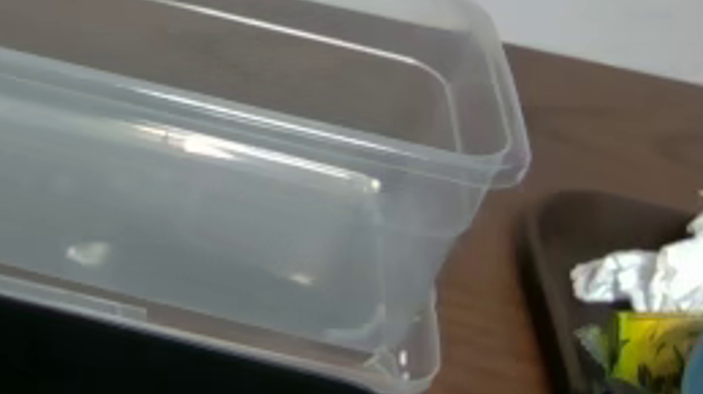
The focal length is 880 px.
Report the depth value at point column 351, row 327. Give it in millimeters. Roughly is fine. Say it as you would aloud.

Three hundred forty-four millimetres.

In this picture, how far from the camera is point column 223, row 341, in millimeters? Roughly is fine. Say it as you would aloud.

Three hundred twenty-eight millimetres.

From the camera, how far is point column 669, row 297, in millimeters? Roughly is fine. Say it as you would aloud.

Three hundred ninety-five millimetres.

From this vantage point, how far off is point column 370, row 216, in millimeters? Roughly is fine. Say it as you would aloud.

Three hundred nine millimetres.

